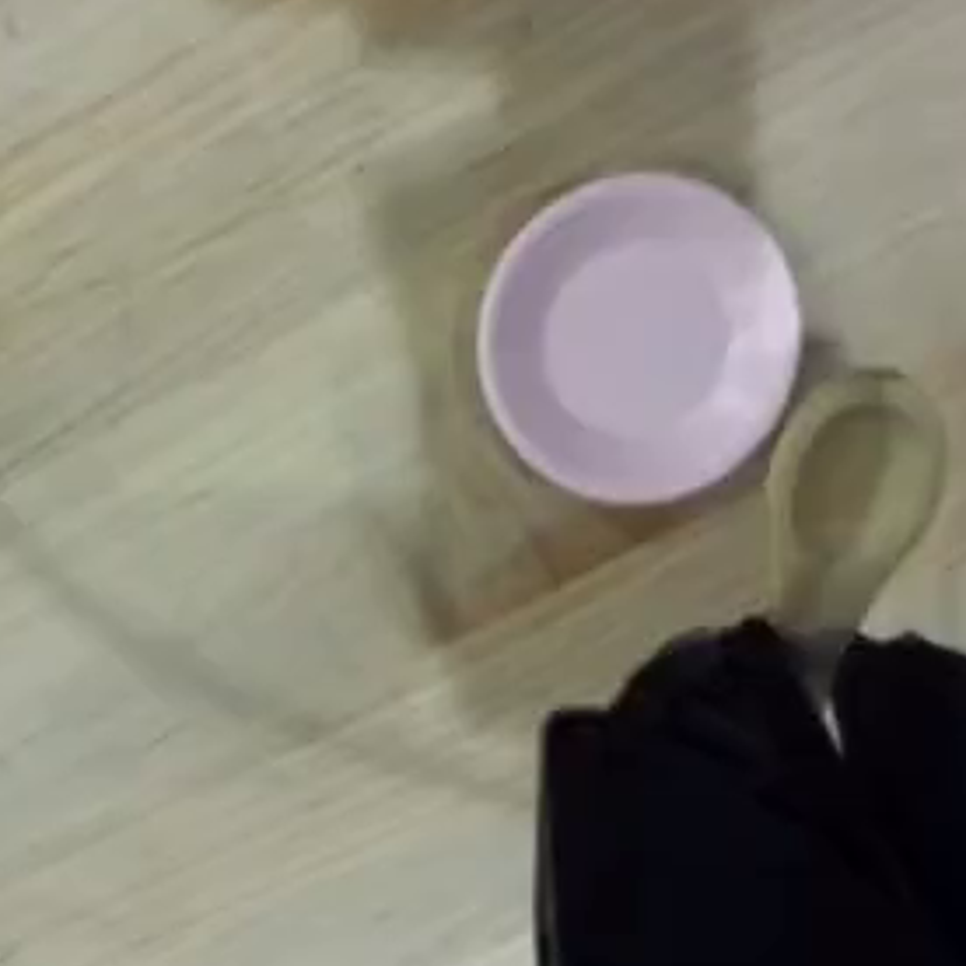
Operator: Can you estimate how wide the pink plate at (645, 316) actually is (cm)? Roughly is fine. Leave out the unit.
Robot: 8
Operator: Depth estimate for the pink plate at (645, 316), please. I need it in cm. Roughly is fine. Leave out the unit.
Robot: 31
